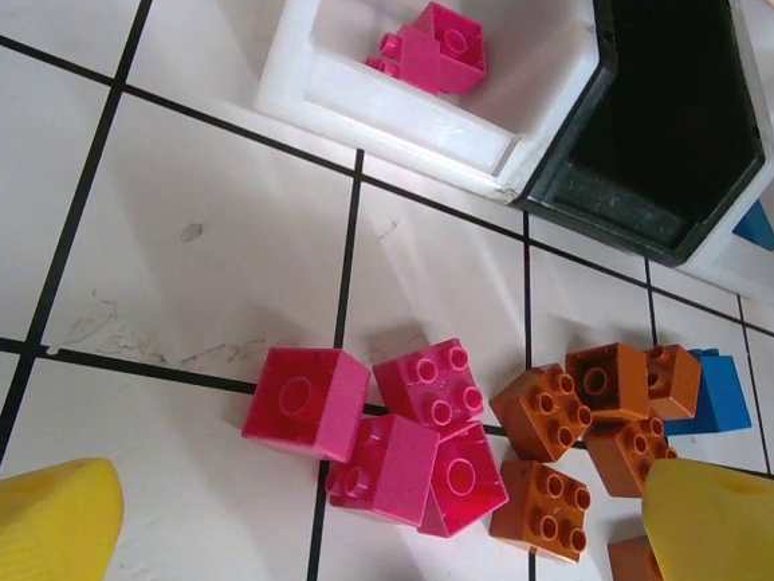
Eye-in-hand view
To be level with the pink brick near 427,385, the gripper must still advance 94 millimeters.
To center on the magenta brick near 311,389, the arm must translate left.
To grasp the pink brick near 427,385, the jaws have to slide right.
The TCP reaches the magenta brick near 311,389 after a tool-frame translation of 21 millimeters left, 30 millimeters down and 68 millimeters forward.
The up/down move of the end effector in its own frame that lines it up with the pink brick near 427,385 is 48 millimeters down.
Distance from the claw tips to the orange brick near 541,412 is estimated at 143 millimeters.
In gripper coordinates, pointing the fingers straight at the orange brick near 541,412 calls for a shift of 67 millimeters right and 69 millimeters down.
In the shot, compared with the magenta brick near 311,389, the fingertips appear lower.
